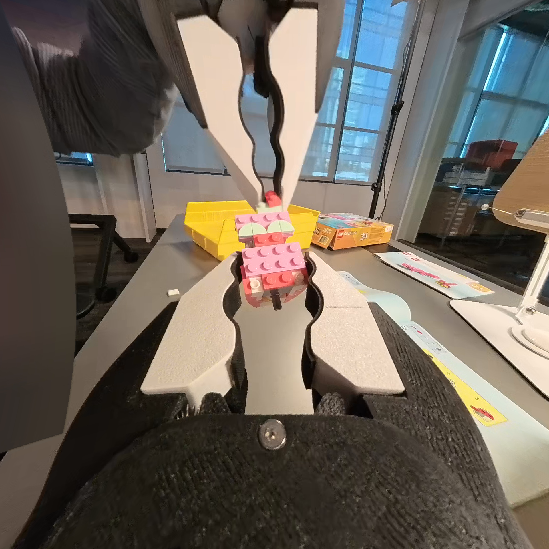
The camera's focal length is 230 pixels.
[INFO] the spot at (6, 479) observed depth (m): 0.153
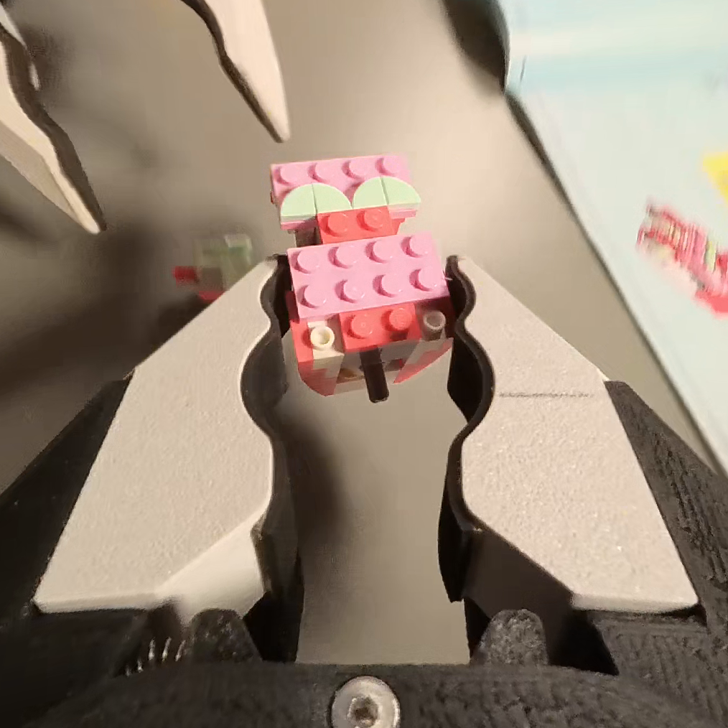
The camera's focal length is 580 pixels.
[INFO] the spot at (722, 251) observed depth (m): 0.218
